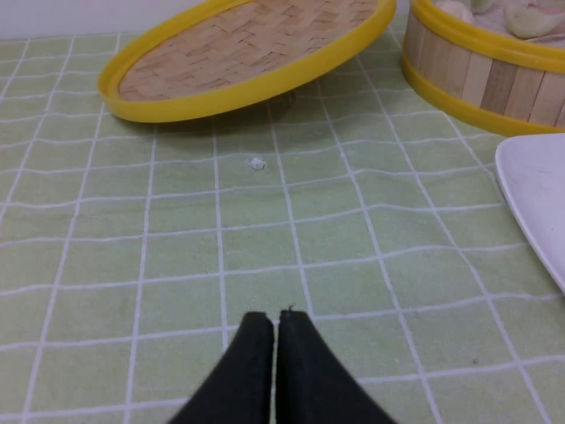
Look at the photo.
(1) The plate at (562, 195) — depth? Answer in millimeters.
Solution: Roughly 357 millimeters
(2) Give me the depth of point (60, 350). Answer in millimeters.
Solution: Roughly 275 millimeters
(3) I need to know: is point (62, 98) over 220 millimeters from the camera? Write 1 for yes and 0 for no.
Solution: 1
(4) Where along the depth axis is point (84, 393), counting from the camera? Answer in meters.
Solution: Roughly 0.257 meters
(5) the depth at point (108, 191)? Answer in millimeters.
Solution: Roughly 375 millimeters
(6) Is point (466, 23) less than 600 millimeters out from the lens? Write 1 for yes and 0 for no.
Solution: 1
